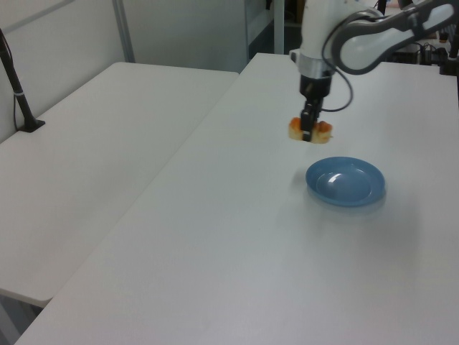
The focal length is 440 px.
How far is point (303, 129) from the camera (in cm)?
107.3
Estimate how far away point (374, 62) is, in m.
0.855
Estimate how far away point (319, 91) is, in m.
1.022
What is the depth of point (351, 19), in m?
0.896
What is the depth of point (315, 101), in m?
1.058
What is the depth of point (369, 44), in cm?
83.3
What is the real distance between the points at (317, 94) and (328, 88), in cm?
2.9
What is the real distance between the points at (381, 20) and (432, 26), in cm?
13.1
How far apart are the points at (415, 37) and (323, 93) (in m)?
0.257
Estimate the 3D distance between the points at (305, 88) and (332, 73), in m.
0.070
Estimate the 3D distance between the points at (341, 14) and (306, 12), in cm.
7.2
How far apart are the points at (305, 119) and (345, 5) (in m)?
0.265
